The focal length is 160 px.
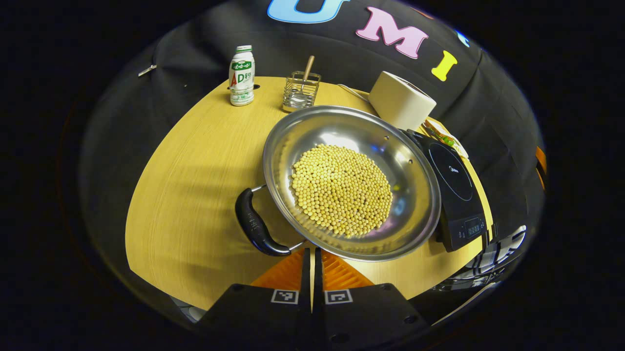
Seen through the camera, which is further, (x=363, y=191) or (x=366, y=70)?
(x=366, y=70)

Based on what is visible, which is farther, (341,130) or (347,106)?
(347,106)

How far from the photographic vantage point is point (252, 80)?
0.296 metres

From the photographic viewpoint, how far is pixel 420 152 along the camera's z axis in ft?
0.816

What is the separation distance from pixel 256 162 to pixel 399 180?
0.861 ft

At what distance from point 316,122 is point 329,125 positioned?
28 mm

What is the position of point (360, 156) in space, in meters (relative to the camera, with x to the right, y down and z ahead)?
(0.090, -0.048, 0.285)

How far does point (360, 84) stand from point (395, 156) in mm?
601

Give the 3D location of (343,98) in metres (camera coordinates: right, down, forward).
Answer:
(0.112, -0.329, 0.488)

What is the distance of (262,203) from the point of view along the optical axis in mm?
211

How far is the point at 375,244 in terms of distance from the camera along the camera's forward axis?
0.581 feet

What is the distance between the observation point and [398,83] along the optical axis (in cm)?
32.0

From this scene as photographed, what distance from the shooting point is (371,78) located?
1.913ft

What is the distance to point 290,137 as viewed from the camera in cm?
23.0

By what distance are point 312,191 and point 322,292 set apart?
165mm

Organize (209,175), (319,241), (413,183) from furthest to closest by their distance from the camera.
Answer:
(413,183), (209,175), (319,241)

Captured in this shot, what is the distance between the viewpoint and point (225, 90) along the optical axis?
38.2 cm

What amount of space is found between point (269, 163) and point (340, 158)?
148mm

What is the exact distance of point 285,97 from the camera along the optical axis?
1.077ft

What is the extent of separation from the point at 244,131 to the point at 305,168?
16.7 centimetres

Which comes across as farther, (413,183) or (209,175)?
(413,183)

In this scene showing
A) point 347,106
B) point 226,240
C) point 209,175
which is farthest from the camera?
point 347,106

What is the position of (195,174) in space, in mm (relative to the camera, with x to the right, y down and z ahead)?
(-194, -8, 206)
